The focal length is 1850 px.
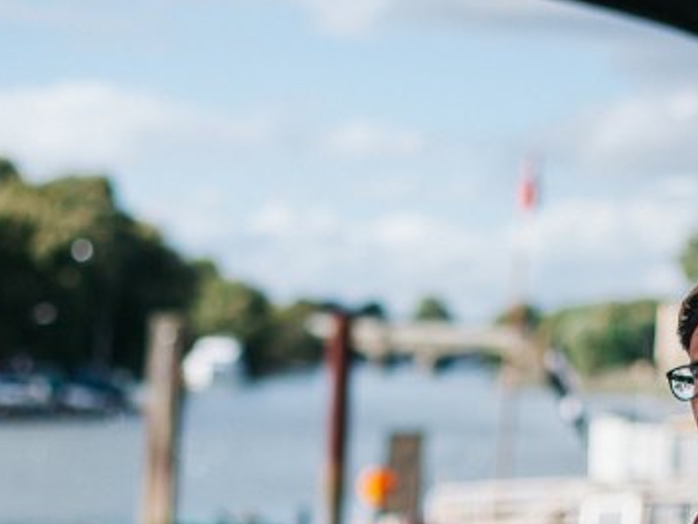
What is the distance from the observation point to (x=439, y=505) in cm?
3055

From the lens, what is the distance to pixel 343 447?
65.2ft

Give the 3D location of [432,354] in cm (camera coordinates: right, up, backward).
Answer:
(331, -371, -7387)

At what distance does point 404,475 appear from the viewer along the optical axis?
29.4 metres

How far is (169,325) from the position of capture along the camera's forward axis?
62.5 feet

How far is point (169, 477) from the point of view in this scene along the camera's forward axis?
19342 mm

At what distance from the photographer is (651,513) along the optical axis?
2360 centimetres

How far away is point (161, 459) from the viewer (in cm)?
1952

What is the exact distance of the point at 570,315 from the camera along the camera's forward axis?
2860cm

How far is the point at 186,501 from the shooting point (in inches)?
2049
